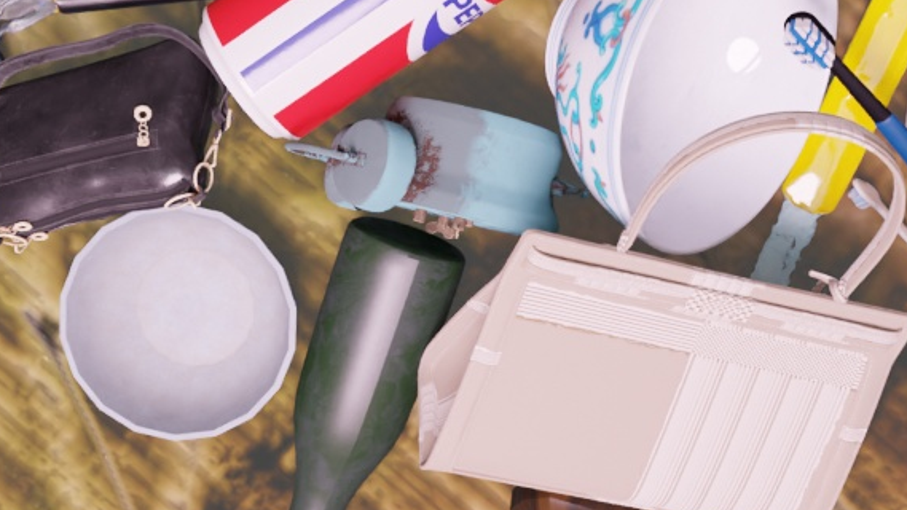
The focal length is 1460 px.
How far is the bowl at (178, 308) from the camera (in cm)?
66.3
